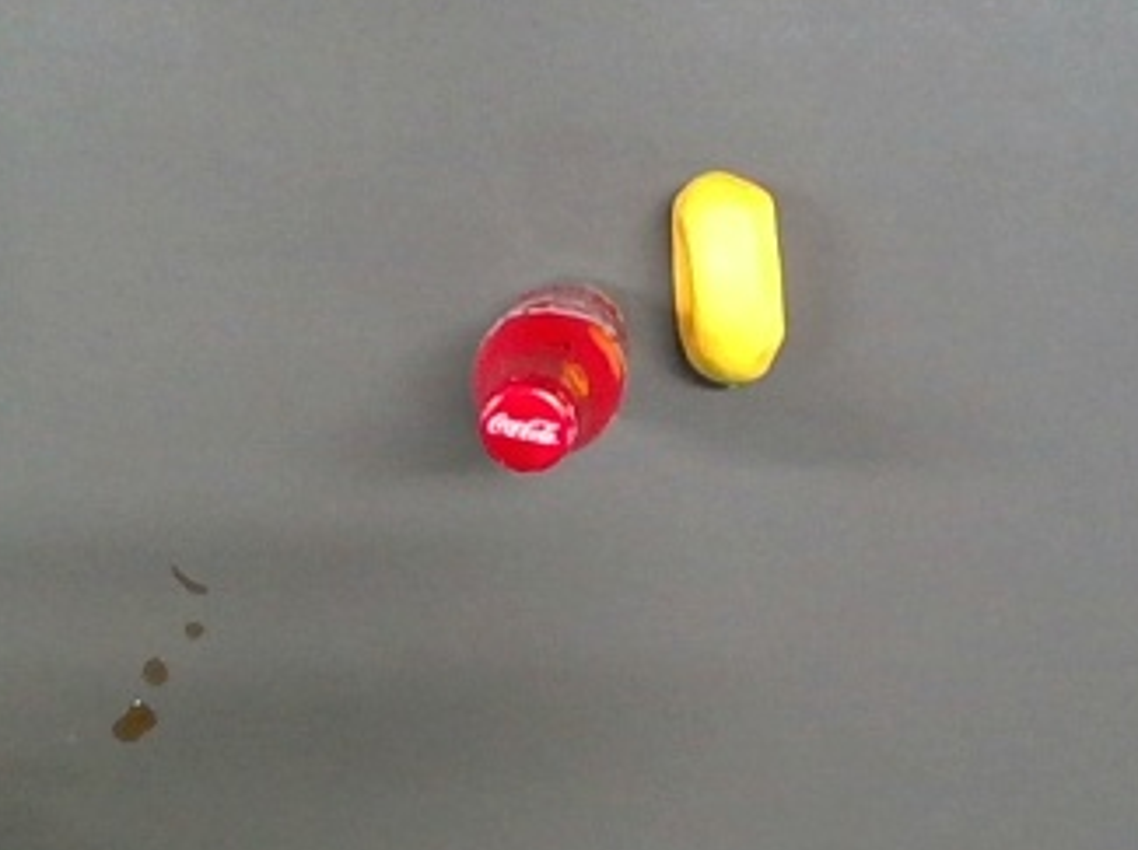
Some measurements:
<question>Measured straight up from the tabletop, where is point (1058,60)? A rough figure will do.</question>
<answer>0 millimeters</answer>
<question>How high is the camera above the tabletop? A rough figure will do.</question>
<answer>565 millimeters</answer>
